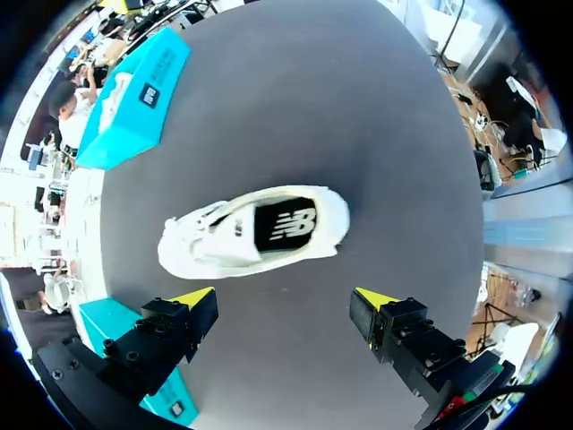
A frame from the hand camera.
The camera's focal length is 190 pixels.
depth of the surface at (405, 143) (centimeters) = 23.4
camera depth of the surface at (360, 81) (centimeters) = 25.2
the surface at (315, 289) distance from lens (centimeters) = 25.4
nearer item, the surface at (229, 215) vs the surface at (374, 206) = surface at (229, 215)
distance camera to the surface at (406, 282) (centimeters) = 22.6
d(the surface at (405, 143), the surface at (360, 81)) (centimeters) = 14.0
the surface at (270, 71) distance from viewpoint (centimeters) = 28.8
